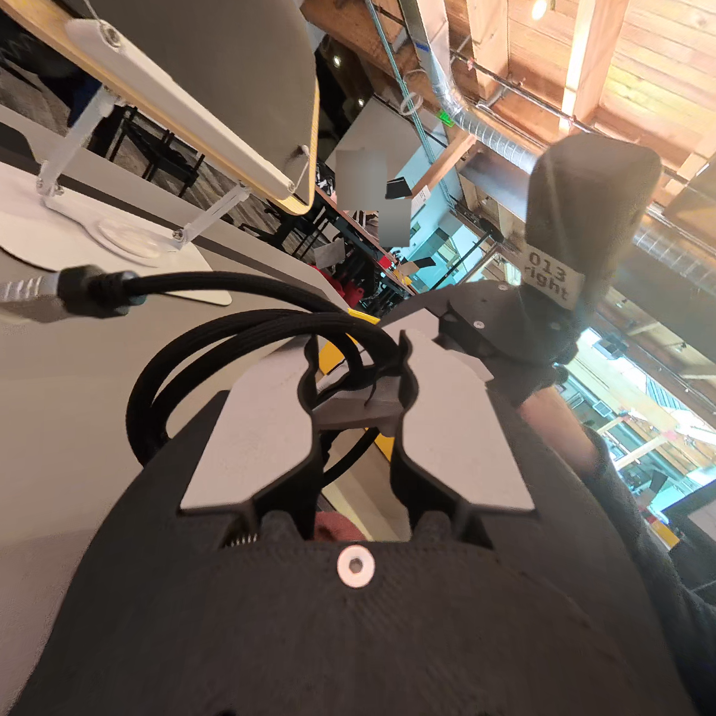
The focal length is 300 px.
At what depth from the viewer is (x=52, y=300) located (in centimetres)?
10.4

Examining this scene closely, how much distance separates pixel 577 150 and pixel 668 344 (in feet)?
20.187

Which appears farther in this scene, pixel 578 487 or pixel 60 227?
pixel 60 227

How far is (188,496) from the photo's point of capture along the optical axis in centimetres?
6.3

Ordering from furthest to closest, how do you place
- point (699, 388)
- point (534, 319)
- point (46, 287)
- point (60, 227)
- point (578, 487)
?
point (699, 388), point (60, 227), point (534, 319), point (46, 287), point (578, 487)

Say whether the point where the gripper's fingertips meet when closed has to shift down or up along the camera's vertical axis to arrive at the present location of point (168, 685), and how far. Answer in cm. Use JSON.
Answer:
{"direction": "down", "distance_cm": 5.2}

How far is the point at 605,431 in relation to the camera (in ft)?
16.190

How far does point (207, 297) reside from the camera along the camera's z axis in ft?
1.297

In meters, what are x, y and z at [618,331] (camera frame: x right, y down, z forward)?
(4.215, -0.425, 4.861)

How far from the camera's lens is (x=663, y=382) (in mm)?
4558

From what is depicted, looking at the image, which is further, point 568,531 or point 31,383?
point 31,383

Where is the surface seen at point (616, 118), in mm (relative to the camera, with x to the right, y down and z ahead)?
(2767, -2572, 3219)

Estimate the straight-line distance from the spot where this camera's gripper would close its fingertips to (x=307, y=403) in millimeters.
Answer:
55

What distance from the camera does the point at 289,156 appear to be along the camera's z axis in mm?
393

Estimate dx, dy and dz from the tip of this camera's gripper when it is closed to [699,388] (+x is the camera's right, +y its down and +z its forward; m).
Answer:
(4.853, 0.447, 4.123)

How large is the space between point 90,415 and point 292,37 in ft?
1.663

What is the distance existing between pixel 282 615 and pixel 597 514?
6.2 cm

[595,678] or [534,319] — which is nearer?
[595,678]

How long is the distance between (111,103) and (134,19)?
6.1cm

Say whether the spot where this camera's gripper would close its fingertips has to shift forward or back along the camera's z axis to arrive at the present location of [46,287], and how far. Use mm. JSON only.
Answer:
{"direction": "back", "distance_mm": 39}

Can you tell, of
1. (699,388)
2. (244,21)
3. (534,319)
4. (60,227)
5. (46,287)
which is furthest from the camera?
(699,388)

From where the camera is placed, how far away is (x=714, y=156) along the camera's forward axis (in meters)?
2.383

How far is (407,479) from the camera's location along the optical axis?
70mm

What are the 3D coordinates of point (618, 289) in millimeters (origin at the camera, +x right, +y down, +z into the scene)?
(3106, -815, 3577)

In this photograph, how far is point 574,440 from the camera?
0.661 ft

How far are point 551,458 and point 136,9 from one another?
0.390m

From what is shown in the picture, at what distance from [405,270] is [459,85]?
280.2 centimetres
